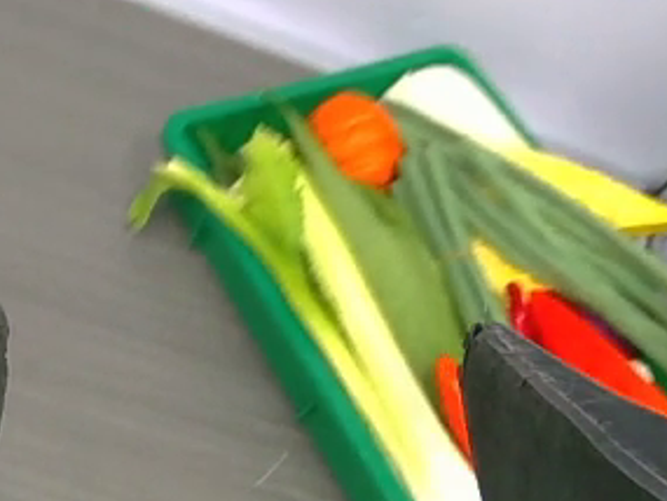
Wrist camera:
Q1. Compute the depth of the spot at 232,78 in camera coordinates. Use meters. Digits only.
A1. 0.652

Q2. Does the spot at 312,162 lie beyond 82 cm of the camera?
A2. no

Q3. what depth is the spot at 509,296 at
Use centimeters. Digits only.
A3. 53.3

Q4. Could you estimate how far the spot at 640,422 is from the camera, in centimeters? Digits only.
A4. 10.2

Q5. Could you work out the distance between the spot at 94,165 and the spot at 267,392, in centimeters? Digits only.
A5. 18.1

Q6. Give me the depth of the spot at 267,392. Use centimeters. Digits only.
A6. 52.6

